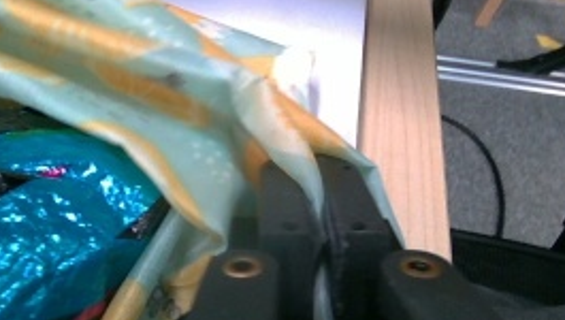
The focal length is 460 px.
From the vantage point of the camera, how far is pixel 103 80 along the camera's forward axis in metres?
0.128

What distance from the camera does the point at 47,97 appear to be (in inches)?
4.73

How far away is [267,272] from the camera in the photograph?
71 mm

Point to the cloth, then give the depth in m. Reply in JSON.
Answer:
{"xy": [235, 137], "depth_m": 0.125}

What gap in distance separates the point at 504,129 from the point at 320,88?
1.032m

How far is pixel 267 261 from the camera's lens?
0.241 ft

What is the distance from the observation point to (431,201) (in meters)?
0.149

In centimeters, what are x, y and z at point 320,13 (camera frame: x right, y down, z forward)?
(1.6, -6.1, 19.5)

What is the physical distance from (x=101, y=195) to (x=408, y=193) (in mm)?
95

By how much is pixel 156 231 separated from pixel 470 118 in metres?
1.095

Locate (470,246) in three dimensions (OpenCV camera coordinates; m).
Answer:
(0.133, 0.062, 0.335)

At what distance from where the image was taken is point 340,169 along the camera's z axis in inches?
4.12

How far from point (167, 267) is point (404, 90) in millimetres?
116

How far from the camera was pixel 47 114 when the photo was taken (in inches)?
4.73

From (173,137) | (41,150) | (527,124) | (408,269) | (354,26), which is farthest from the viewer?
(527,124)

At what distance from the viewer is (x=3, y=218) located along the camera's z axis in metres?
0.081

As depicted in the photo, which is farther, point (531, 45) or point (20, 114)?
point (531, 45)

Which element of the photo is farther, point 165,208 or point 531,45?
point 531,45
